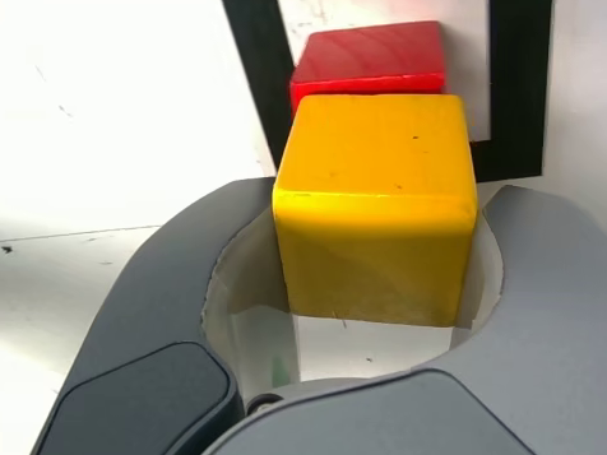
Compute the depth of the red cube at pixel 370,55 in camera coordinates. Approximately 5.5 in.
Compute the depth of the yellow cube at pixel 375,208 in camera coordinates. Approximately 3.8 in.
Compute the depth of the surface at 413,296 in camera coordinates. Approximately 4.3 in.
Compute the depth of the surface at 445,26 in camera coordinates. Approximately 6.1 in.
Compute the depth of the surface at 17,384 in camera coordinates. Approximately 13.6 in.
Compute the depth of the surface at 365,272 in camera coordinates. Approximately 4.2 in.
